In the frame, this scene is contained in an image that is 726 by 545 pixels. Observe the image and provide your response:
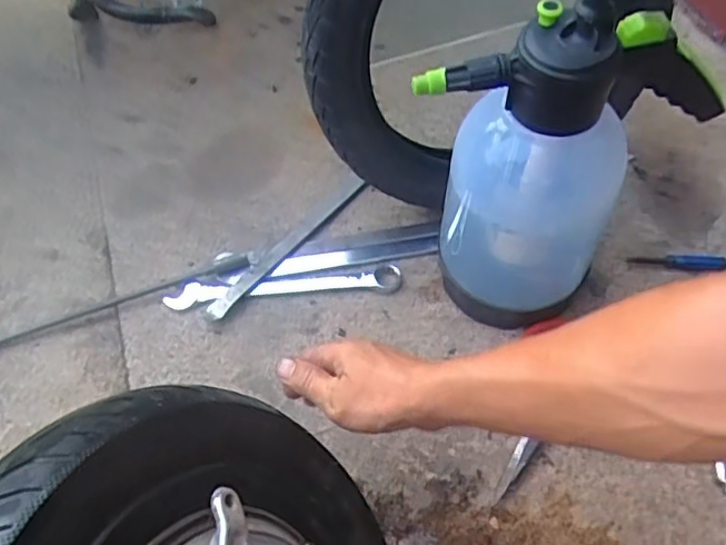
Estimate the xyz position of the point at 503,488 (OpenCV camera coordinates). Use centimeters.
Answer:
(12.0, 18.6, 56.9)

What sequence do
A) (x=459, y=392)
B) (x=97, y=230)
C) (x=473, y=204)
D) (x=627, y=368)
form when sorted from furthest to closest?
(x=97, y=230)
(x=473, y=204)
(x=459, y=392)
(x=627, y=368)

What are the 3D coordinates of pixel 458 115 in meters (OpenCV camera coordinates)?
(0.113, -0.187, 0.785)

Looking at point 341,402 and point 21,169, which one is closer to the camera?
point 341,402

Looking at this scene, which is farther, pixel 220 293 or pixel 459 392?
pixel 220 293

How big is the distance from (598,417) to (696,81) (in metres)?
0.290

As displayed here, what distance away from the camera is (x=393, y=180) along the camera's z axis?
658 mm

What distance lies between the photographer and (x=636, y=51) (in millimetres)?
457

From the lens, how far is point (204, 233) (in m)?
0.737

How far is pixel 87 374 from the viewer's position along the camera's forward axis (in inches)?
25.75

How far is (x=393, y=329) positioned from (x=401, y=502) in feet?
0.545

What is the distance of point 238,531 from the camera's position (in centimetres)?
33.3

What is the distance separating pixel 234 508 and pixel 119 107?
0.659m

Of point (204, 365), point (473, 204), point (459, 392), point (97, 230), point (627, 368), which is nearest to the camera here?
point (627, 368)

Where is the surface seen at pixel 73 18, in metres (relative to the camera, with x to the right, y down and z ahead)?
(-0.405, -0.356, 0.928)

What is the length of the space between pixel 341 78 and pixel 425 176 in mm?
137

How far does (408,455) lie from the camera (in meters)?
0.592

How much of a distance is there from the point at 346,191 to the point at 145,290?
0.241 meters

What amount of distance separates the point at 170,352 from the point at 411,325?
242 mm

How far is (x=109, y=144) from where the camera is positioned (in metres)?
0.813

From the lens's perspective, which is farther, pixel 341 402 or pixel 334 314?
pixel 334 314

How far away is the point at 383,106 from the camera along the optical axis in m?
0.801

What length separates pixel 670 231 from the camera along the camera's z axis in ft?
2.304
